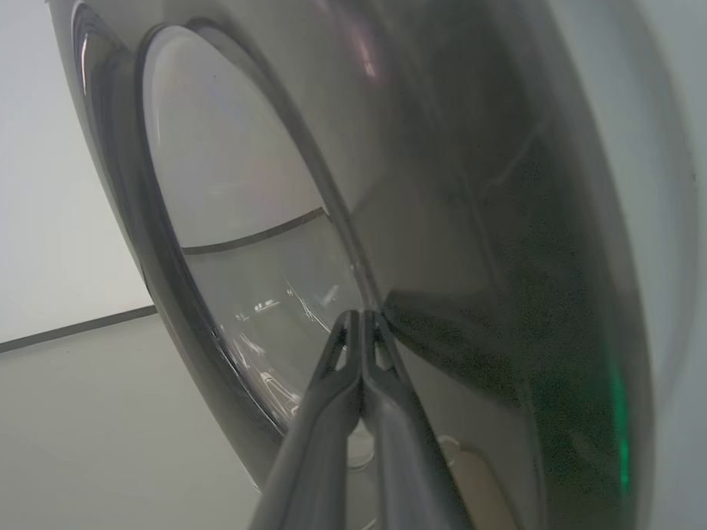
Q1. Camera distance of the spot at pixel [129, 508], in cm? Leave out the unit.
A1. 68.3

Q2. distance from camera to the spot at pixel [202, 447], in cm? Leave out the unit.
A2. 78.7

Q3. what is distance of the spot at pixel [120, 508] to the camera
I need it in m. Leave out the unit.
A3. 0.690

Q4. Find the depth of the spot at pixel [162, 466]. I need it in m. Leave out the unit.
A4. 0.753

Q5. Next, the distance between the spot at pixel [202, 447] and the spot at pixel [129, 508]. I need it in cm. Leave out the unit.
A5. 16.8

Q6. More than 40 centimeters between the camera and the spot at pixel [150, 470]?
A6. Yes.

